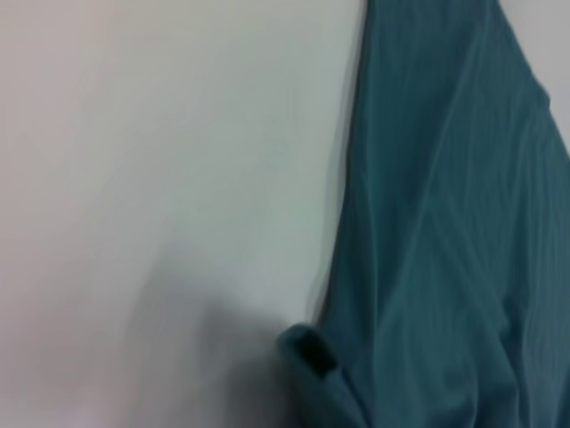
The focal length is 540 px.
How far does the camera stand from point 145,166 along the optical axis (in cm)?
19.4

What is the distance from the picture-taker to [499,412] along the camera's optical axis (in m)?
0.394

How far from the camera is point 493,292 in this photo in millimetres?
438

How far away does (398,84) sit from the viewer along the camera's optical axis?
14.12 inches

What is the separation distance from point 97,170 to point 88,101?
2.3 centimetres

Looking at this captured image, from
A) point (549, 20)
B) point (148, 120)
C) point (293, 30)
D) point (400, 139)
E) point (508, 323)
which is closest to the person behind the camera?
point (148, 120)

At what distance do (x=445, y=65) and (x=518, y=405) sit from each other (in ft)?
0.869

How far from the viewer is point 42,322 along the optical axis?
15.9cm

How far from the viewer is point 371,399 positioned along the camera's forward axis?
270 mm

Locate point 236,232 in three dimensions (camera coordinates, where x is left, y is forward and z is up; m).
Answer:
(0.018, 0.226, -0.006)

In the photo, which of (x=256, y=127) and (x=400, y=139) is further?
(x=400, y=139)

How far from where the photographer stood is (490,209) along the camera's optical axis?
0.462 m

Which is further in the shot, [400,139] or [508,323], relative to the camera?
[508,323]

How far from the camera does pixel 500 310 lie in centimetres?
43.8

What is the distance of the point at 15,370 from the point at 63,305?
22mm

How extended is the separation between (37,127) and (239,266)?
9.4cm

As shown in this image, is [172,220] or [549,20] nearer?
[172,220]

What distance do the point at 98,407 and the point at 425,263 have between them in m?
0.242

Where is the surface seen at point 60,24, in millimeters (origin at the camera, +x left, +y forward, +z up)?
(70, 175, 62)

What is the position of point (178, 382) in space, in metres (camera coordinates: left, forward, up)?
(0.036, 0.194, -0.059)

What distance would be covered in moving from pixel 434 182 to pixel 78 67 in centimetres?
26.8

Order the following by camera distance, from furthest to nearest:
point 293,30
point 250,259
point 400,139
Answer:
point 400,139, point 293,30, point 250,259

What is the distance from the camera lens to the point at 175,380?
19.3 centimetres
